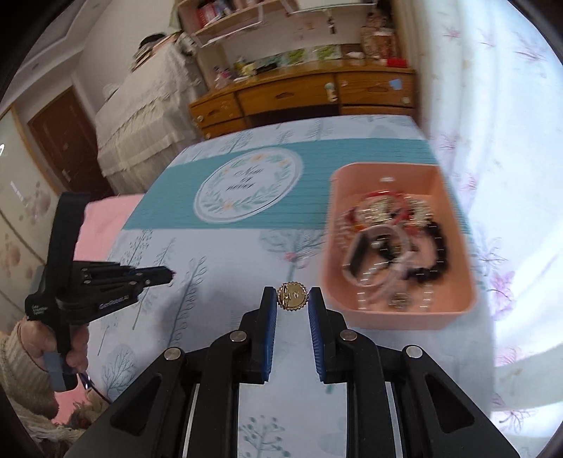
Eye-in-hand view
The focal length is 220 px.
**Question:** Tell me the distance between the camera and point <272, 400>. Roughly is fine.
**Answer:** Approx. 0.15 meters

**Question:** Camera distance of point <423, 265>? Roughly is fine.
**Answer:** Approx. 0.19 meters

**Question:** What is the depth value of point <118, 181>? Roughly is fine.
**Answer:** Approx. 1.60 meters

